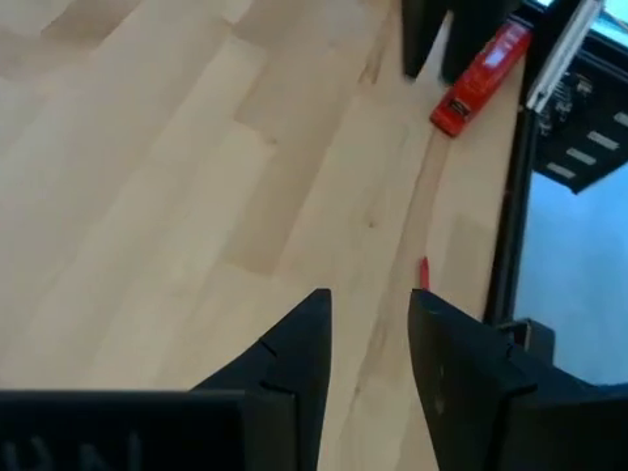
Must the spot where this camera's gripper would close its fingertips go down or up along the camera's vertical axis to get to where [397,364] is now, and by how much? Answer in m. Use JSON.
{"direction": "down", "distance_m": 0.086}

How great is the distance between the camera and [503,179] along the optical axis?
453mm

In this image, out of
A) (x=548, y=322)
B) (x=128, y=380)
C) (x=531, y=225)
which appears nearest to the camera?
(x=128, y=380)

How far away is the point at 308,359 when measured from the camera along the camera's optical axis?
0.069 m

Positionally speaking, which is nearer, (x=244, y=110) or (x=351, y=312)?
(x=351, y=312)

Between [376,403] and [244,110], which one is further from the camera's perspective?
[244,110]

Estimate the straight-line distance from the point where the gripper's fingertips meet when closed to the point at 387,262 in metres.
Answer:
0.277

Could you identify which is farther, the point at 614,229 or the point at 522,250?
the point at 614,229

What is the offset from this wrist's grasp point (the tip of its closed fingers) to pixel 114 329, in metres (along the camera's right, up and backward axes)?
(-0.159, -0.047, -0.202)

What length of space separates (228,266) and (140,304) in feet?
0.232

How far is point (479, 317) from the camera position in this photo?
38.2 centimetres

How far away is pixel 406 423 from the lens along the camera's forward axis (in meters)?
0.328

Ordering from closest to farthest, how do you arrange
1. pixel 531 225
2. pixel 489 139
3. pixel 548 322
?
1. pixel 489 139
2. pixel 548 322
3. pixel 531 225

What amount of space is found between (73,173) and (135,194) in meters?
0.050

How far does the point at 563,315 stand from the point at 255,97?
128.2 centimetres

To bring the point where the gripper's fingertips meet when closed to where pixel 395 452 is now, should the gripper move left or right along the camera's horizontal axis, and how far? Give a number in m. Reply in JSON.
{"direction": "right", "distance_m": 0.047}

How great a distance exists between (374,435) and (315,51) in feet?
1.263

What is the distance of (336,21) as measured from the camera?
492mm

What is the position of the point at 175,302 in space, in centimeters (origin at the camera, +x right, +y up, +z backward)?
(-10.5, -5.1, -32.7)

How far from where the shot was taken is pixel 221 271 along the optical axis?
345 millimetres

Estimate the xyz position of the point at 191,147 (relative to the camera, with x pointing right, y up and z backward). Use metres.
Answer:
(-0.109, 0.079, -0.383)

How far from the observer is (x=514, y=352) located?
0.068 metres

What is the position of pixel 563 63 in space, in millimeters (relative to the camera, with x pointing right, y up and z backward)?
(290, 200, -479)

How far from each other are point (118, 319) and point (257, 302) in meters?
0.101

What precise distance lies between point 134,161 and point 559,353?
4.347ft

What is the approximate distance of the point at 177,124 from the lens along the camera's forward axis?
1.277ft

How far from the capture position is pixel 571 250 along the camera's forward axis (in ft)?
4.633
